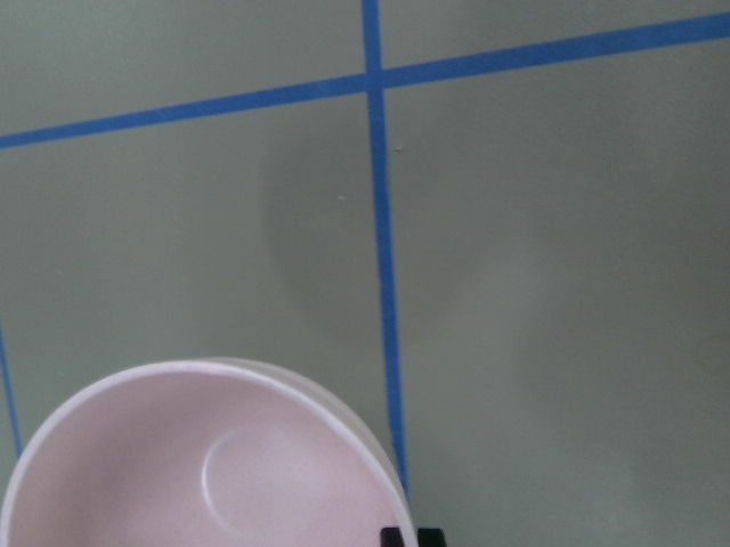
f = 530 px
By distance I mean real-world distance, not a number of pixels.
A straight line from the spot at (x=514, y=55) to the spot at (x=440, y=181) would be 0.071 metres long.
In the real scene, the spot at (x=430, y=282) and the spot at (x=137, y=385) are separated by 0.166 metres, point to point.
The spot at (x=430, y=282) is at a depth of 0.296 metres.
